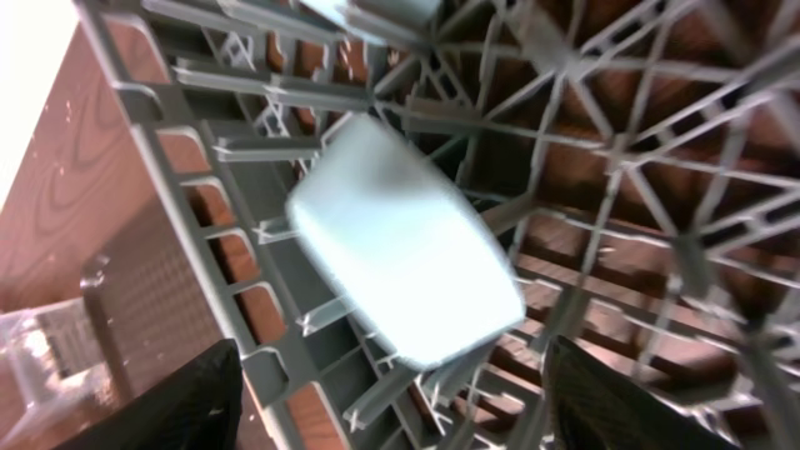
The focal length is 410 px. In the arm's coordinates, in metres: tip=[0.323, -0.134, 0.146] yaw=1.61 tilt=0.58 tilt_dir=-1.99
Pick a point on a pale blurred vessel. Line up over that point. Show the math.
Pale blurred vessel: at (403, 255)
Where the gripper would land: (479, 296)
Gap right in the picture ≈ -0.025 m
Gap up in the picture ≈ 0.014 m
Picture right, in the arm's axes = (cos(yaw), sin(yaw)) = (cos(1.61), sin(1.61)) = (-0.039, 0.999)
Picture up, in the arm's axes = (-sin(yaw), cos(yaw)) = (-0.999, -0.039)
Move = gap right * picture right + gap up * picture up = -0.025 * (-0.039, 0.999) + 0.014 * (-0.999, -0.039) = (-0.013, -0.026) m
Target = tip + move = (0.323, -0.134) + (-0.013, -0.026) = (0.310, -0.160) m
Length of the move = sqrt((-0.013)^2 + (-0.026)^2) = 0.029 m
Lined up before the move (within 0.02 m)? 0.029 >= 0.02, so no
